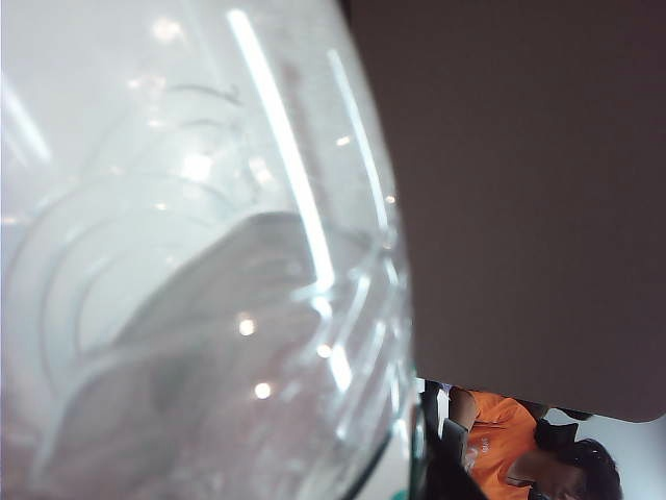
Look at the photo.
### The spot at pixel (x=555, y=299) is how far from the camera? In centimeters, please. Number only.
45.4

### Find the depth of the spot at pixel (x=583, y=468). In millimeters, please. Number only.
1441

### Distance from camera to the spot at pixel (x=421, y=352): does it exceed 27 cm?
Yes.

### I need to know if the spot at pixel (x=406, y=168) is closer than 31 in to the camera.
Yes.

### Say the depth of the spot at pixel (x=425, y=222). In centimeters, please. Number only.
48.7

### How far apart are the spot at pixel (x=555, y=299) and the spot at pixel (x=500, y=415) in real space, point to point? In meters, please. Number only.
1.268

